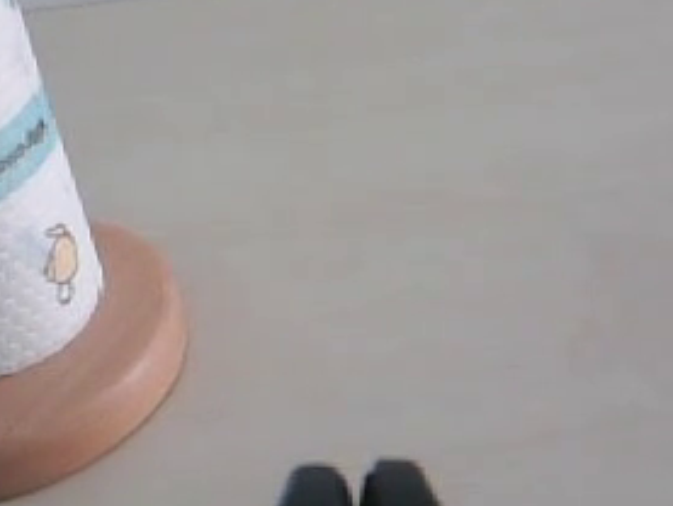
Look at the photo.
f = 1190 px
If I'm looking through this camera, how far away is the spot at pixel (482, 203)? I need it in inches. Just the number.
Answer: 18.5
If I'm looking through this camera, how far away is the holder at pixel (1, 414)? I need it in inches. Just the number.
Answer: 14.5
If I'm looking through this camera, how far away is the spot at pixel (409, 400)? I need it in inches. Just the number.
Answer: 15.1
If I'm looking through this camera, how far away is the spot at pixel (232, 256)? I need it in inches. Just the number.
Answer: 18.1
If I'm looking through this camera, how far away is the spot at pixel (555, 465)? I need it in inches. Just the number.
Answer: 13.9
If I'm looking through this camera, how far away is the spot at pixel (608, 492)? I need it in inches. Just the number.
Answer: 13.5
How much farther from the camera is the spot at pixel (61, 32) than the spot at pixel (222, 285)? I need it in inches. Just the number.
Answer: 7.9
